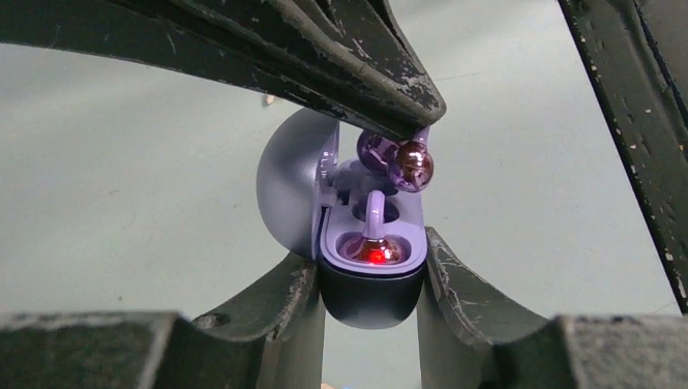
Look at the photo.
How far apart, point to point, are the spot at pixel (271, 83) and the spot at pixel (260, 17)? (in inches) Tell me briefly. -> Around 0.7 in.
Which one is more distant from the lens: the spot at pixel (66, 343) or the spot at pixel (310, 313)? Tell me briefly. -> The spot at pixel (310, 313) is more distant.
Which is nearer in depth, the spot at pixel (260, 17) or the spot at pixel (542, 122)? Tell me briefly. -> The spot at pixel (260, 17) is closer.
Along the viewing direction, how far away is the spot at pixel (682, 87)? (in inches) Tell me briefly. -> That's 14.4 in.
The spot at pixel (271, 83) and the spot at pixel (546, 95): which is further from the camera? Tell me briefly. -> The spot at pixel (546, 95) sits farther back.
